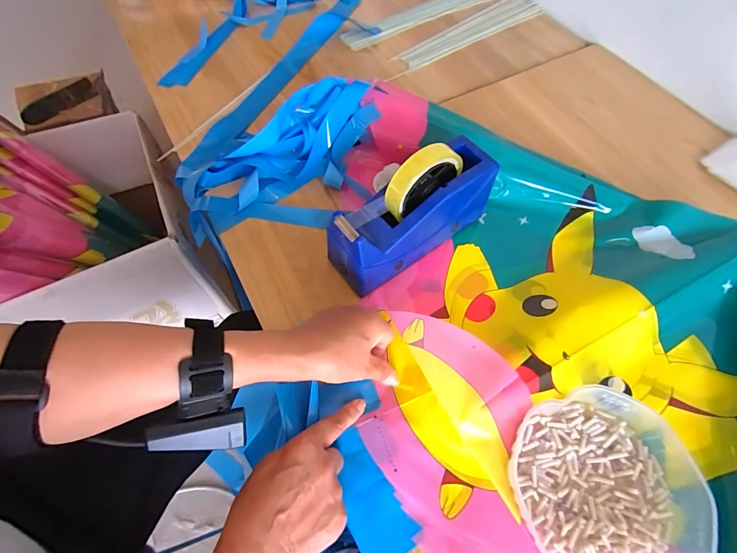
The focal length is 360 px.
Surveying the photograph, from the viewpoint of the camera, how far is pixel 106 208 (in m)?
0.760

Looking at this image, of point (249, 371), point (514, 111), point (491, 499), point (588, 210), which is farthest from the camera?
point (514, 111)

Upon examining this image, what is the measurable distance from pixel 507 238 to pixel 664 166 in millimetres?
307

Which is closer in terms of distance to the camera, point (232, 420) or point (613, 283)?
point (232, 420)

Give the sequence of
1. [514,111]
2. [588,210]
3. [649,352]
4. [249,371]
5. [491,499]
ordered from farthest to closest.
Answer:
[514,111] → [588,210] → [649,352] → [491,499] → [249,371]

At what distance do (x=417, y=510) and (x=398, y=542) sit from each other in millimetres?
29

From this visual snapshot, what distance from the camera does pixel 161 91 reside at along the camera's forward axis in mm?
616

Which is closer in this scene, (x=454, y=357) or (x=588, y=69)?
(x=454, y=357)

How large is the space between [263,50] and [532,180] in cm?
55.0

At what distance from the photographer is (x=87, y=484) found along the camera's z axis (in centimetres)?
34.8

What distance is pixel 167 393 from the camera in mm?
258

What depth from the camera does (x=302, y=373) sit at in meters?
0.302

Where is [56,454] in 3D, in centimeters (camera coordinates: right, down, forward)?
(-28.9, 16.5, 34.6)

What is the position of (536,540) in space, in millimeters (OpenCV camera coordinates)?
(146, 228, 307)

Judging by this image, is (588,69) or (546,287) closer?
(546,287)

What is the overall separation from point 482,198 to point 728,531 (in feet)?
1.292

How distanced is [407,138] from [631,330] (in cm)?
34.9

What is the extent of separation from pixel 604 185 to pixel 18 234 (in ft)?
2.712

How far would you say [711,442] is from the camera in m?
0.346

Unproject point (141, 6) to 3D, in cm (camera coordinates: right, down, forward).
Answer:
(-47.9, -57.2, 78.2)

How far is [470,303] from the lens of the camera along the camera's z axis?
0.422m

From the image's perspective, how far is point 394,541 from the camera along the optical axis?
0.313 m

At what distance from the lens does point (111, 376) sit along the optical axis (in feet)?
0.780
